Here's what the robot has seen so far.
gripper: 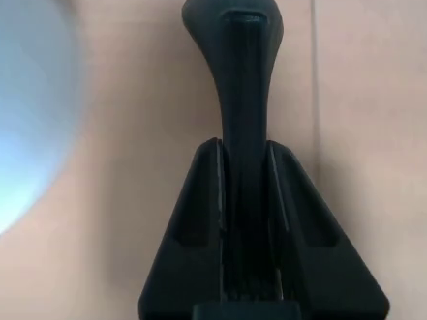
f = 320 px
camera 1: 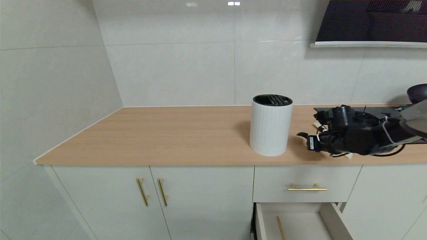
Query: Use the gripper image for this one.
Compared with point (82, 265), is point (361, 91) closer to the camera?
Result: No
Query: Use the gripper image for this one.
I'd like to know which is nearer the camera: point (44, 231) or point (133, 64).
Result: Point (44, 231)
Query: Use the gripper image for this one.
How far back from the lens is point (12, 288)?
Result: Around 6.1 in
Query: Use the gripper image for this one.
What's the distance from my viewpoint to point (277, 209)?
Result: Around 3.8 in
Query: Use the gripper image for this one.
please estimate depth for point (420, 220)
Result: Around 6.1 in
